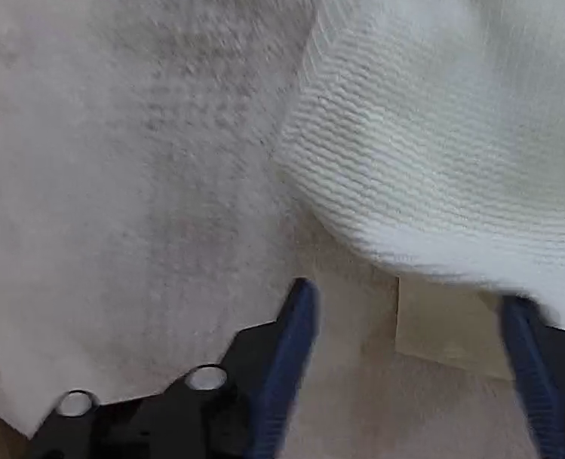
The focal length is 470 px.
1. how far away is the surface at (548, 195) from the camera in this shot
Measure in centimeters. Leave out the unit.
12
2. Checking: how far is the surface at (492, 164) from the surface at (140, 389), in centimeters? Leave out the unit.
20
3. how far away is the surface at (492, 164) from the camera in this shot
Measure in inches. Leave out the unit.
5
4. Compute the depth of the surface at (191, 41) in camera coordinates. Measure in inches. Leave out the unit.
7
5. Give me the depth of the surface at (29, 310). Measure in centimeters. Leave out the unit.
27
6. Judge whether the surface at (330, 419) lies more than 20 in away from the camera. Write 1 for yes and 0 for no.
0
